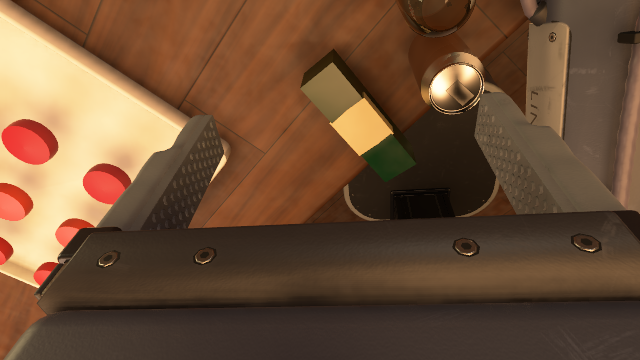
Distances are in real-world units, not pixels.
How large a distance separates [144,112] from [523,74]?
45.04 inches

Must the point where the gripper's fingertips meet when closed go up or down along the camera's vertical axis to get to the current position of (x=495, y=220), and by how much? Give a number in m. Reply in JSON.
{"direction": "down", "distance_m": 0.032}

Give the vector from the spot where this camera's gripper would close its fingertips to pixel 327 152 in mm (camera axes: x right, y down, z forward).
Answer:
(1, -16, 374)

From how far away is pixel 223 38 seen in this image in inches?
17.70

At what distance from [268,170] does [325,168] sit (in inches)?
3.36

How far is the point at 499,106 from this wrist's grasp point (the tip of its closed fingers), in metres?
0.061

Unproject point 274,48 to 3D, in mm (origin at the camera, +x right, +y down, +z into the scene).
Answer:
(-55, -158, 453)

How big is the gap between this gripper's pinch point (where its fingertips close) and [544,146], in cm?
7.6

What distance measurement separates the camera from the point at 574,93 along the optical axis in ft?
0.547

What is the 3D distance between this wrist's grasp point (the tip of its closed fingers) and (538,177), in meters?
0.080

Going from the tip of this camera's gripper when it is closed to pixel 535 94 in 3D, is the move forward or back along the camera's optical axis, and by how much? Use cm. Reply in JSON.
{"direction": "forward", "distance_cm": 2.6}

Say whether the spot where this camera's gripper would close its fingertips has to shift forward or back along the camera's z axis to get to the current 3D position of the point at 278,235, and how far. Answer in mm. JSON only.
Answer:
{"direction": "back", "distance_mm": 84}

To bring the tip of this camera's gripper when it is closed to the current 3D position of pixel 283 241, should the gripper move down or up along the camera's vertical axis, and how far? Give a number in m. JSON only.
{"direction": "down", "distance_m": 0.036}

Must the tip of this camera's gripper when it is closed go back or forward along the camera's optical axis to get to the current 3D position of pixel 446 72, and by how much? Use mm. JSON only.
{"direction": "forward", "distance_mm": 178}

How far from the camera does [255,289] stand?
67 mm

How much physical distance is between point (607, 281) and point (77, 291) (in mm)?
93

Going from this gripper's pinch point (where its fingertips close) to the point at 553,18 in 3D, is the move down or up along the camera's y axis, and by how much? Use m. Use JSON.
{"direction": "up", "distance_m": 0.047}

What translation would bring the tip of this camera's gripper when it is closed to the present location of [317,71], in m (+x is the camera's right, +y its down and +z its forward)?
(-0.013, -0.100, 0.266)

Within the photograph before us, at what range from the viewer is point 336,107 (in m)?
0.442

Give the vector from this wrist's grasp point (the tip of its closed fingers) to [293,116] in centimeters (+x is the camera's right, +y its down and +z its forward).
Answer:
(-4.6, -6.2, 34.4)
